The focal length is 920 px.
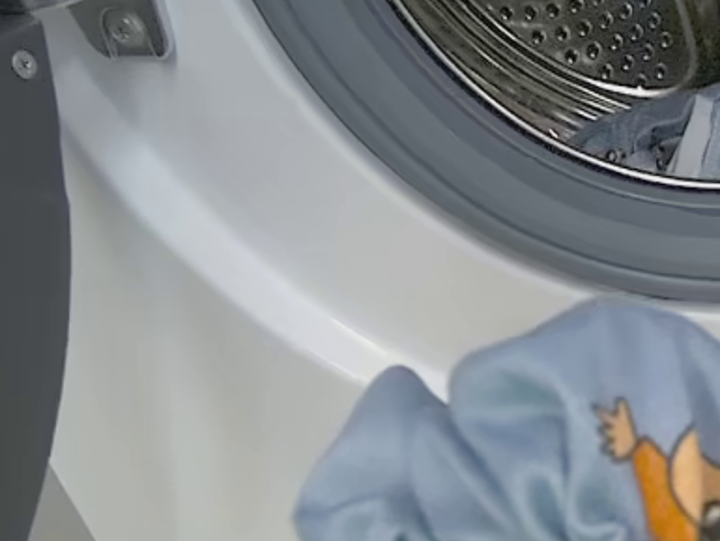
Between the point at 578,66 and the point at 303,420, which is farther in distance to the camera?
the point at 578,66

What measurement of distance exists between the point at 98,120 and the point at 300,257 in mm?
76

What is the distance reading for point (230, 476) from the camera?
407 millimetres

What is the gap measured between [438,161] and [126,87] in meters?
0.10

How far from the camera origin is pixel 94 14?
325mm

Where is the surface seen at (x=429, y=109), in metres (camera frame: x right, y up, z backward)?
(0.023, 0.053, -0.322)

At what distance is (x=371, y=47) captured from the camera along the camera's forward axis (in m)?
0.31

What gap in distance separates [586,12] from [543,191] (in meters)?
0.33

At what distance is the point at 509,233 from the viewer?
1.094 feet

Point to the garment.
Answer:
[524, 468]

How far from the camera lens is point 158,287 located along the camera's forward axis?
36.0 cm

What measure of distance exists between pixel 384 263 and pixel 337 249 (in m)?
0.02

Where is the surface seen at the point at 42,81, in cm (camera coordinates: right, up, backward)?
(-8.2, 4.9, -29.2)

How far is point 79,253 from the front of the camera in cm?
36.1

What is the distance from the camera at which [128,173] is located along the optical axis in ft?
1.14

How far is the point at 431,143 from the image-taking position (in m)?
0.33
